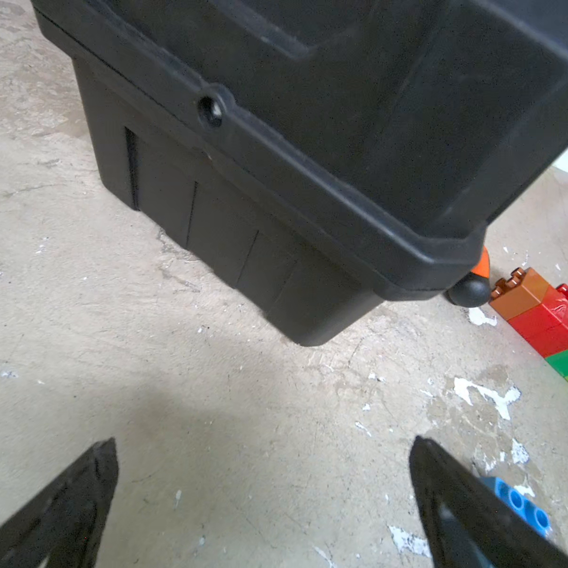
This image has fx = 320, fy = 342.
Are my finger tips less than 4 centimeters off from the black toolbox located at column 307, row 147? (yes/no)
No.
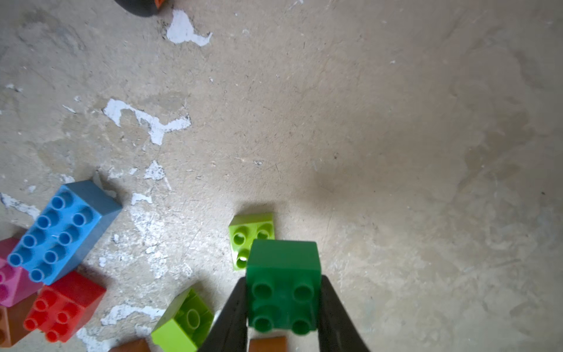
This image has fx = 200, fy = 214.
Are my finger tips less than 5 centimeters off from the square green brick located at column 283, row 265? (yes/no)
Yes.
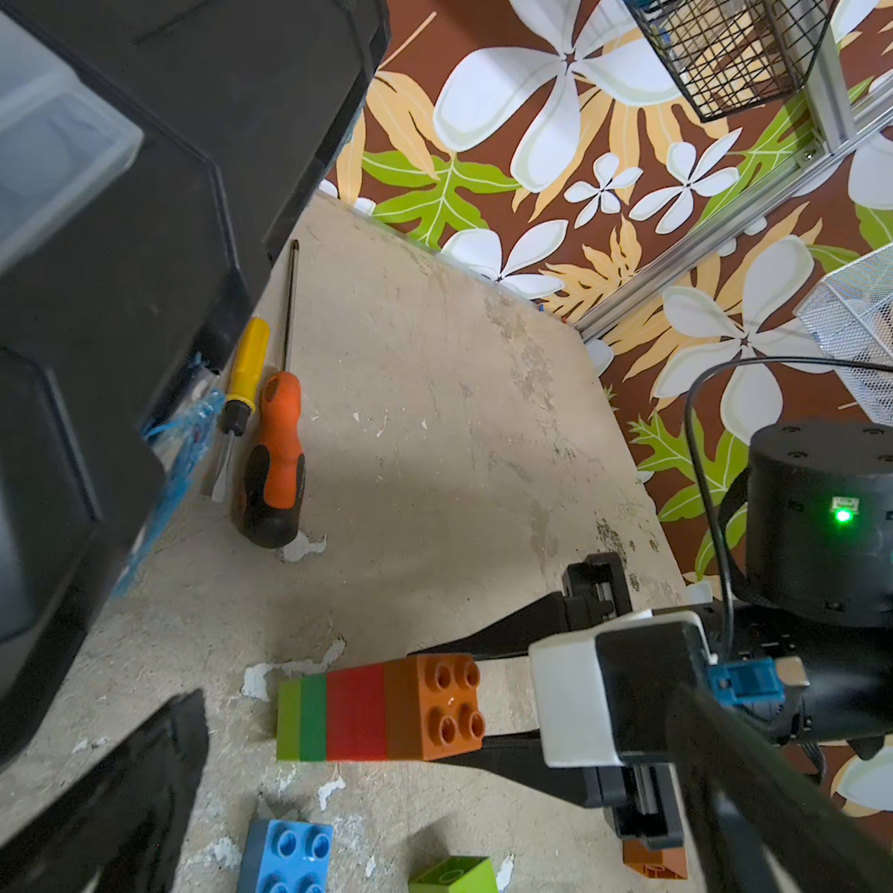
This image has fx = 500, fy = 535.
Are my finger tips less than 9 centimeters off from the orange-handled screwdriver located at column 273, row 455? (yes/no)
No.
